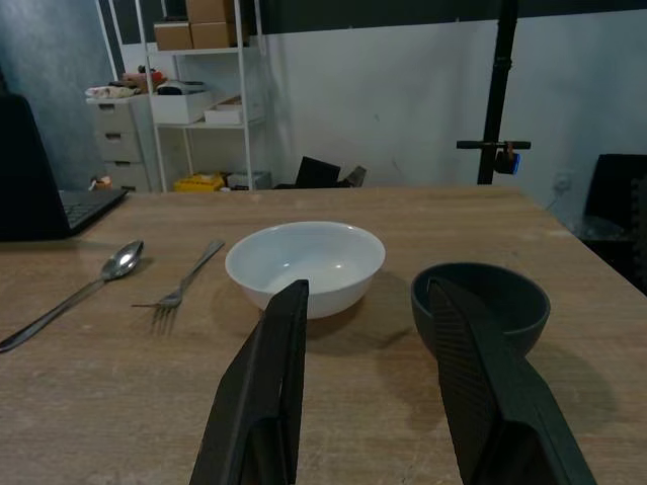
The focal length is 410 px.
(1) Give me the depth of the point at (492, 277). Give it in centimeters. A rough figure will do. Return JSON.
Solution: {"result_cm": 33}
(2) Distance from camera: which is greater, the point at (475, 370) or the point at (400, 415)? Return JSON.
Solution: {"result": "point at (400, 415)"}
(3) What distance separates the point at (60, 270) from the camera in centimeters? A rough figure will do. Return JSON.
Solution: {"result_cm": 48}
(4) Is the point at (165, 391) in excess of 20 centimetres from the lens? Return JSON.
Solution: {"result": true}
(5) Along the viewing direction, how far away is the point at (360, 362) in centimeters? A rough figure will do. Return JSON.
Solution: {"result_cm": 32}
(6) dist the point at (492, 277) to the point at (383, 396) in centimeters? A rough figure will do. Return JSON.
Solution: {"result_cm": 13}
(7) What's the straight distance from the point at (360, 362) over to the point at (60, 270) in centimeters? A rough figure will do. Return JSON.
Solution: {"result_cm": 38}
